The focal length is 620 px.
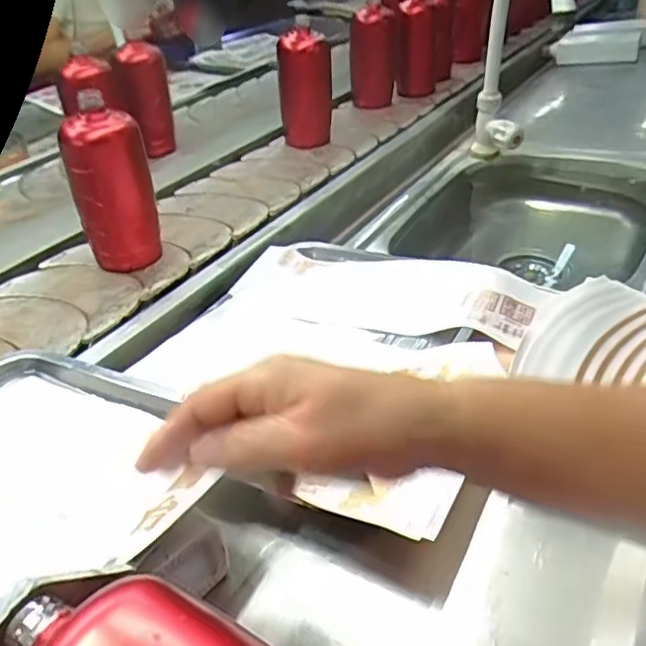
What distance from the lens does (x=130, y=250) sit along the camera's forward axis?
27.77 inches

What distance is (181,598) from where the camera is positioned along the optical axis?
24.3 centimetres

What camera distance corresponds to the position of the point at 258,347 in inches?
25.59

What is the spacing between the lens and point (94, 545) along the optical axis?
0.365 m

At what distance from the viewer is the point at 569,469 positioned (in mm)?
277

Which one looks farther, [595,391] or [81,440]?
[81,440]

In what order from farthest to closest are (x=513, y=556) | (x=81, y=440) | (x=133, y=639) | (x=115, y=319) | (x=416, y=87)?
(x=416, y=87), (x=115, y=319), (x=81, y=440), (x=513, y=556), (x=133, y=639)

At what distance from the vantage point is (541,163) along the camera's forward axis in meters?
0.987

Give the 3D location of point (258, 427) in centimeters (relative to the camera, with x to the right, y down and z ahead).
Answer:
(-2.8, 4.6, 27.2)

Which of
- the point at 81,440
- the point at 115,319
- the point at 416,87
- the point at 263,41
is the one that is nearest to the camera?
the point at 81,440

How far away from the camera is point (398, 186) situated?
1.030m

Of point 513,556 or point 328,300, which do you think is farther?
point 328,300

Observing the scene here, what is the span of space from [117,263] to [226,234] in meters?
0.137

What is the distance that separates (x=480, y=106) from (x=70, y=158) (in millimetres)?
620

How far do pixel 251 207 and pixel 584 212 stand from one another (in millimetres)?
469

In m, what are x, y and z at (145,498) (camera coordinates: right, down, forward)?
(-0.109, 0.108, 0.382)

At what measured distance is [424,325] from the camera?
0.590 meters

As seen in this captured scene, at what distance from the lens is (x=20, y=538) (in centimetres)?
38.1

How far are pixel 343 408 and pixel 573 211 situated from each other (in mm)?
744

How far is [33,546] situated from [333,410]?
0.755ft

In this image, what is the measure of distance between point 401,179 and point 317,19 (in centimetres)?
116.7

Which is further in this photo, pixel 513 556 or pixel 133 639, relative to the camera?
pixel 513 556

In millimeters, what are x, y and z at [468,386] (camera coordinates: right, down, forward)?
(66, 29, 281)
